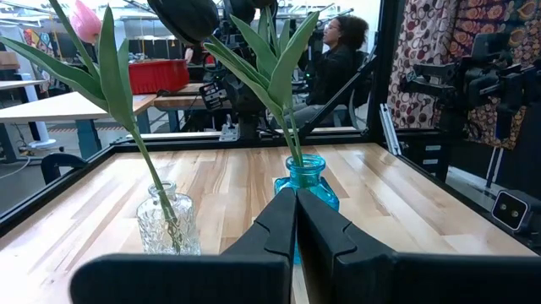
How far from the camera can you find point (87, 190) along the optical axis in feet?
1.73

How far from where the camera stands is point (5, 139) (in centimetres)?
282.7

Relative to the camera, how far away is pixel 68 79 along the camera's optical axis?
0.20m

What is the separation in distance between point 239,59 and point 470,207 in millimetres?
444

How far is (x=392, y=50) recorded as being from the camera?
2.277ft

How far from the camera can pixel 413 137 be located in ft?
2.55

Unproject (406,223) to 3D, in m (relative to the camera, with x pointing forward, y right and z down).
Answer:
(0.409, 0.201, 0.104)

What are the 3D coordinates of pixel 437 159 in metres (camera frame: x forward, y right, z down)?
(0.797, 0.484, 0.015)

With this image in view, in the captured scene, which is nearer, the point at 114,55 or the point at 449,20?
the point at 114,55

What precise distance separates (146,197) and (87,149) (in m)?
1.38

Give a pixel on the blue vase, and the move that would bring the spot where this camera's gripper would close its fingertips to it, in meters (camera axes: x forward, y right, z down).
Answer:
[308,176], offset (0.193, 0.030, 0.006)

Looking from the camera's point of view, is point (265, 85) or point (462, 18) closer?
point (265, 85)

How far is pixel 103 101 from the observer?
216 millimetres

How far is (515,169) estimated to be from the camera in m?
2.06

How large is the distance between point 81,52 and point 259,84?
13.5 cm

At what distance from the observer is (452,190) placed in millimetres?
488

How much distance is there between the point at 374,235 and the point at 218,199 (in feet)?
0.86

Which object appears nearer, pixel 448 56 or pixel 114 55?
pixel 114 55
